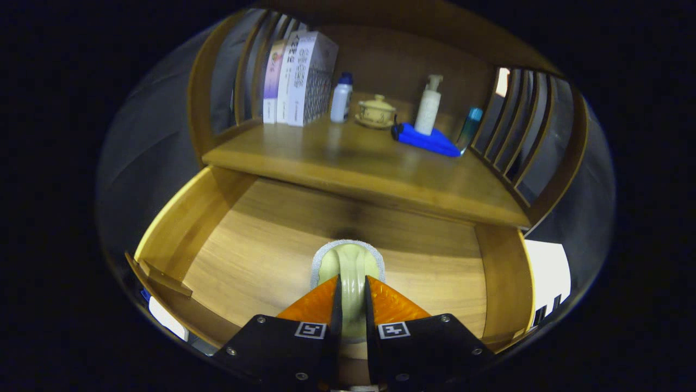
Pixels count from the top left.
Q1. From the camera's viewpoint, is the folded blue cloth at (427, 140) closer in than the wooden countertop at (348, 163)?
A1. no

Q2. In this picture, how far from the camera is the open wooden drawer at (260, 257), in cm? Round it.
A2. The camera is 23 centimetres from the open wooden drawer at (260, 257).

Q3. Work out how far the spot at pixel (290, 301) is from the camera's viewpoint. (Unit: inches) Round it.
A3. Maybe 7 inches.

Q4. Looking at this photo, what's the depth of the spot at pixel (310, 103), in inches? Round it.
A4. 12 inches from the camera.

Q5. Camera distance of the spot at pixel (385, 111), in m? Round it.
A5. Roughly 0.31 metres.

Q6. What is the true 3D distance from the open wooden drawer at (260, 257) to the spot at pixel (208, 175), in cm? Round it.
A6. Approximately 16 centimetres.

